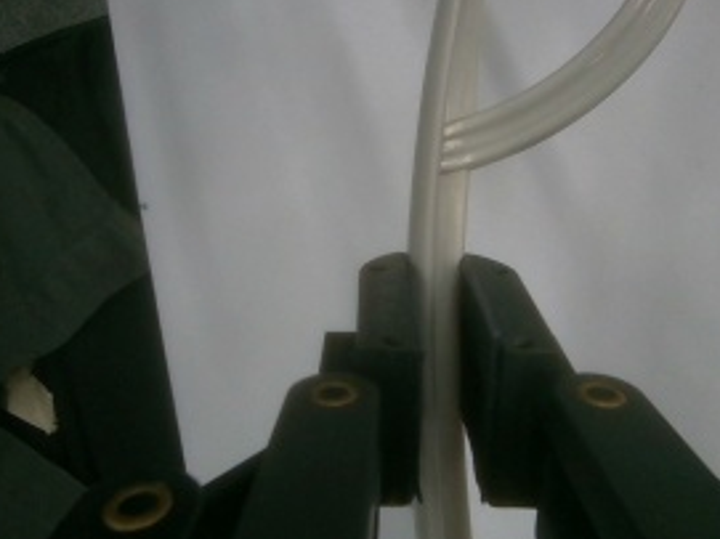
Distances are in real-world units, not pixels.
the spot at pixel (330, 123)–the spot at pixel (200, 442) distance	12 centimeters
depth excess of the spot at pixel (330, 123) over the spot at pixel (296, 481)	16 centimeters
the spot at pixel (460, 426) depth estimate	9 centimeters
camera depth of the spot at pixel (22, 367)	31 centimeters
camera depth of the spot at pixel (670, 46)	20 centimeters
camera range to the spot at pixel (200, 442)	20 centimeters
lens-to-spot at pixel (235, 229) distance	22 centimeters
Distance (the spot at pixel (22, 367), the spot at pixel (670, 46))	34 centimeters
